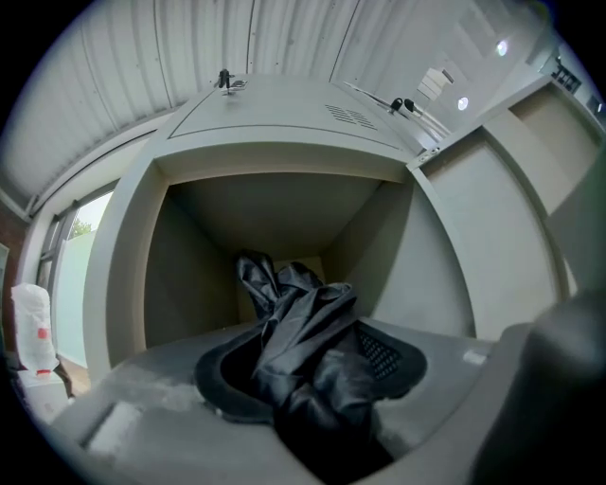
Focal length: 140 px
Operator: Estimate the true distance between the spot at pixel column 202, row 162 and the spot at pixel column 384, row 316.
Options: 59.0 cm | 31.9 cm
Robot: 31.9 cm
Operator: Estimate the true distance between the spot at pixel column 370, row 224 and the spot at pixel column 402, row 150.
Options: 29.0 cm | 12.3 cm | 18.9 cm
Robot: 12.3 cm
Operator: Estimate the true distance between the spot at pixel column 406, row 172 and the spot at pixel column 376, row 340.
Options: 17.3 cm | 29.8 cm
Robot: 17.3 cm
